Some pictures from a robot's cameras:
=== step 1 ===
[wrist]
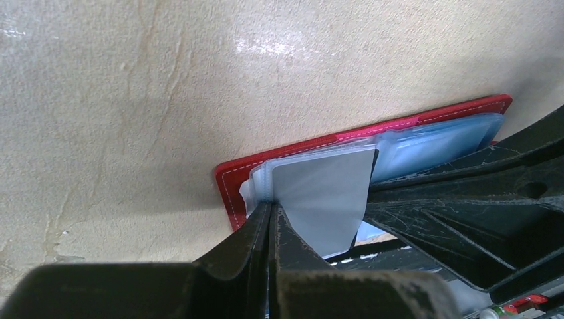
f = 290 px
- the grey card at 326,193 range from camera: 151 millimetres
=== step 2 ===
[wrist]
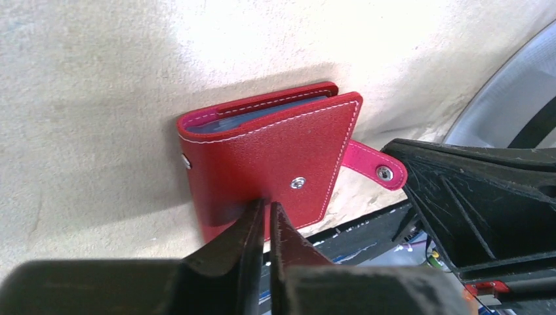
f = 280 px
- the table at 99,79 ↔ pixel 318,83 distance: 84 millimetres
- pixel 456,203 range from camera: 152 millimetres
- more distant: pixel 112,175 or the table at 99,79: pixel 112,175
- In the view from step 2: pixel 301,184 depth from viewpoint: 149 millimetres
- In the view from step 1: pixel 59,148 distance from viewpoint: 96 millimetres
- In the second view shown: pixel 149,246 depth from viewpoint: 145 millimetres
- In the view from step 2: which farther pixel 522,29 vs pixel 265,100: pixel 522,29
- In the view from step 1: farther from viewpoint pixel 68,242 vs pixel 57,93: pixel 68,242
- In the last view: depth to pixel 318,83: 126 millimetres
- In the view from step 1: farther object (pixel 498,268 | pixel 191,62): pixel 498,268
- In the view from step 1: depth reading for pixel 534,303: 134 millimetres
